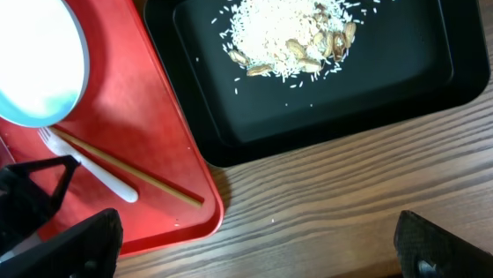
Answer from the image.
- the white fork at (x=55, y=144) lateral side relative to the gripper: Left
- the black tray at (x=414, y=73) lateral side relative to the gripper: Right
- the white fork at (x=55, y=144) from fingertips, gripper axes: 26.7 cm left, then 11.4 cm down, then 25.1 cm forward
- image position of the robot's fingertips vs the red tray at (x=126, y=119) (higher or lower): Lower
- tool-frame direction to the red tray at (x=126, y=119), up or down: Down
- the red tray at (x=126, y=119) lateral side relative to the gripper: Left
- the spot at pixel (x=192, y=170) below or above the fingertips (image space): Above
